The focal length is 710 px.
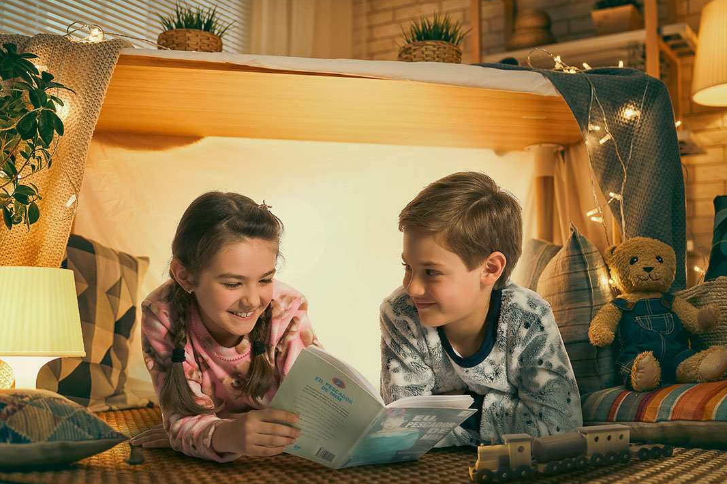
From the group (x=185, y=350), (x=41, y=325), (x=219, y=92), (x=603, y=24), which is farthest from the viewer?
(x=603, y=24)

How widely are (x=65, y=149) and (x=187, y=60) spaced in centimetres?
30

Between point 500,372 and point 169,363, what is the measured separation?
482 mm

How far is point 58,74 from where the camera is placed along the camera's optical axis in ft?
4.64

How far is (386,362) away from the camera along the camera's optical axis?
109cm

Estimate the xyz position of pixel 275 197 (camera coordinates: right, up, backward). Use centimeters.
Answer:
(-25, 13, -205)

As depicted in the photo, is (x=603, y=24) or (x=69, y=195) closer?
(x=69, y=195)

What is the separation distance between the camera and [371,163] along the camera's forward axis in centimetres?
207

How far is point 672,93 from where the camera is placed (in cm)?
241

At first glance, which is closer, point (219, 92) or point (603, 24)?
point (219, 92)

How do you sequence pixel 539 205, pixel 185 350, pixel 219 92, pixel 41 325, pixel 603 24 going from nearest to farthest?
1. pixel 185 350
2. pixel 41 325
3. pixel 219 92
4. pixel 539 205
5. pixel 603 24

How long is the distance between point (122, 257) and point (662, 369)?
127 centimetres

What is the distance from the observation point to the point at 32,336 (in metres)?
1.23

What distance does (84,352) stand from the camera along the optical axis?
1.30 m

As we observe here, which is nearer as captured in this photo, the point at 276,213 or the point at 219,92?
the point at 219,92

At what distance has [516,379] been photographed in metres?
1.06

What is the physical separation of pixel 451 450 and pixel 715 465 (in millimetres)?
354

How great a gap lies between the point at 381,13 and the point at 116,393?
2.16m

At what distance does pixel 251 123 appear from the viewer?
74.1 inches

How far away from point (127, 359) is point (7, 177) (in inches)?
23.3

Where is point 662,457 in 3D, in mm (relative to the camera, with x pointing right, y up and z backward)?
(406, -293, -961)

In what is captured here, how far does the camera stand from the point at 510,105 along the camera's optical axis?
5.46 feet

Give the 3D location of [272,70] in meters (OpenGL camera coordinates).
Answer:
(-0.19, 0.37, -1.51)
